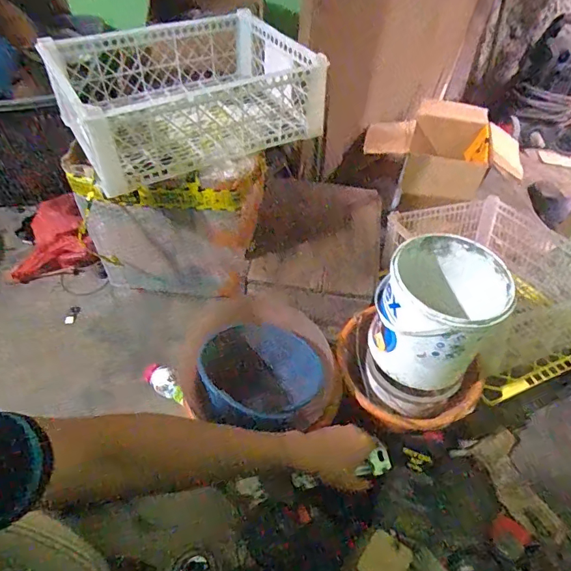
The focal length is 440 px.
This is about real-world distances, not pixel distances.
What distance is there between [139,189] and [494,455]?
31.37 inches

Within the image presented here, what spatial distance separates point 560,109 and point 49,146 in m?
1.538

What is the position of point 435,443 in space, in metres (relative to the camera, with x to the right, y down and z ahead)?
(0.280, 0.296, 0.817)

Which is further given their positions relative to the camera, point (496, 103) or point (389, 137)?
point (496, 103)

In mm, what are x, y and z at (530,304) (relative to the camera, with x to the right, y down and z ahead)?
(557, 43, 993)

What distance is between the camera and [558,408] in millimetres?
877

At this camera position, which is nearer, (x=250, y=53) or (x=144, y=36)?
(x=144, y=36)

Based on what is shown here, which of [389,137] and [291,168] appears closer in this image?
[291,168]

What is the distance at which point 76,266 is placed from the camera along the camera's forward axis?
988 mm

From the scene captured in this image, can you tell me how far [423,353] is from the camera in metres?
0.668

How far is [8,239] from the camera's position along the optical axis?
1.038 m

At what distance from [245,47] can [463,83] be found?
95.2cm

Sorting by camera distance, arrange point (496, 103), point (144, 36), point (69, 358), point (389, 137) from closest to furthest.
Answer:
1. point (144, 36)
2. point (69, 358)
3. point (389, 137)
4. point (496, 103)

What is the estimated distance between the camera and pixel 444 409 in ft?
2.364

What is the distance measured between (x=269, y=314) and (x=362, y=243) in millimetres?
299

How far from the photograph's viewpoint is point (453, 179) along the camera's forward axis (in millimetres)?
1126

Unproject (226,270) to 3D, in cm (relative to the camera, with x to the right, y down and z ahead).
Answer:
(-12.8, -3.3, 95.9)

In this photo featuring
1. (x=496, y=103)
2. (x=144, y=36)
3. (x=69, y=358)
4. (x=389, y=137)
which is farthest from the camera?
(x=496, y=103)

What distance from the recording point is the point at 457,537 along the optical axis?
732 mm

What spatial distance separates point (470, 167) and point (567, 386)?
56.2 cm

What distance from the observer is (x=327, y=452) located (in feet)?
1.819

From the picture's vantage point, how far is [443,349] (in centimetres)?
63.5

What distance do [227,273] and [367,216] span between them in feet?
1.217
